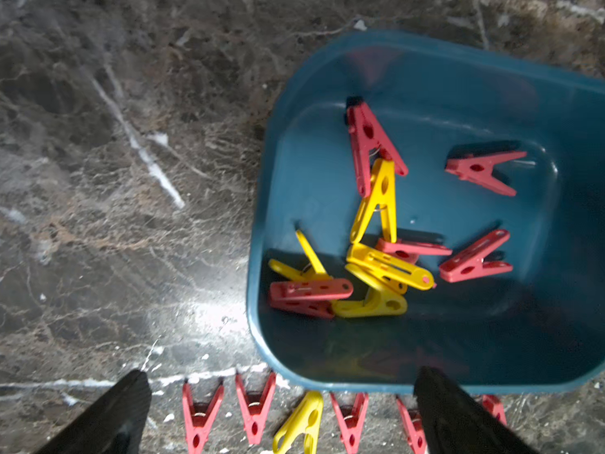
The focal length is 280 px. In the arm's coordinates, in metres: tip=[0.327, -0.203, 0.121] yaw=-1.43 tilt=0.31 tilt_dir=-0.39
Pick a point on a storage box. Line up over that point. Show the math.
Storage box: at (445, 71)
Where the gripper would land: (266, 317)
Offset right in the image: about 0.090 m
Offset up in the image: about 0.110 m
Image right, in the arm's axes = (cos(yaw), sin(yaw)) = (cos(-1.43), sin(-1.43)) = (0.140, -0.990)
Image up, in the arm's axes = (-sin(yaw), cos(yaw)) = (0.990, 0.140)
Move = offset right * image right + offset up * image up = 0.090 * (0.140, -0.990) + 0.110 * (0.990, 0.140) = (0.121, -0.074) m
New position = tip + move = (0.327, -0.203) + (0.121, -0.074) = (0.448, -0.277) m
Length of the move = sqrt(0.121^2 + (-0.074)^2) = 0.142 m
Lined up before moving (within 0.02 m)? 0.142 >= 0.02, so no
